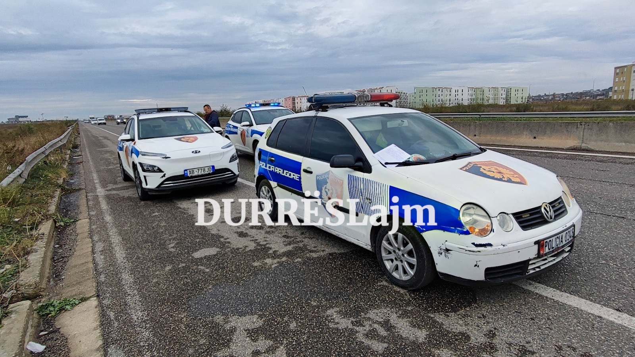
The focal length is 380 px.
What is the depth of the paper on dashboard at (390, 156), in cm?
375.8
